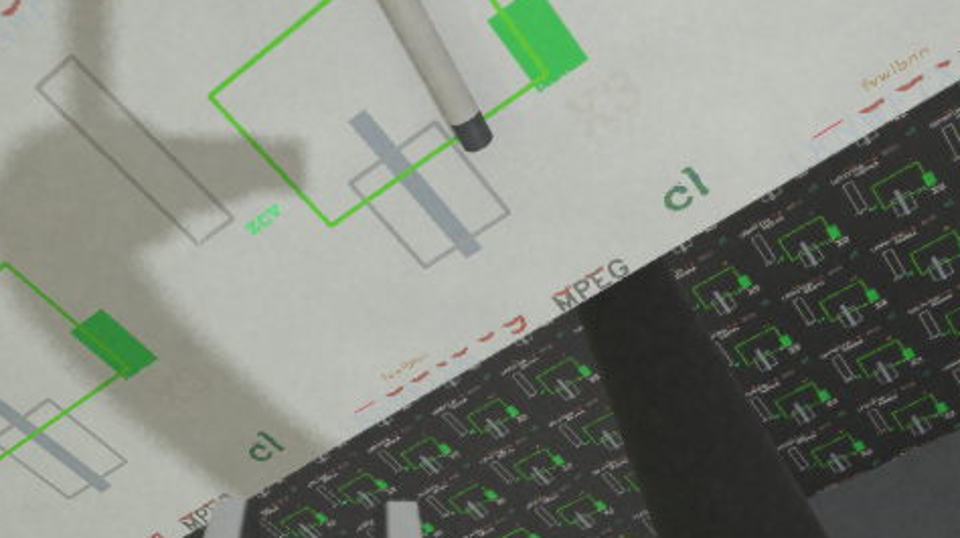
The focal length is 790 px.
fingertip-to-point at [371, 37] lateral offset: 0.7 centimetres to the right
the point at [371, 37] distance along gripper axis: 19.6 centimetres
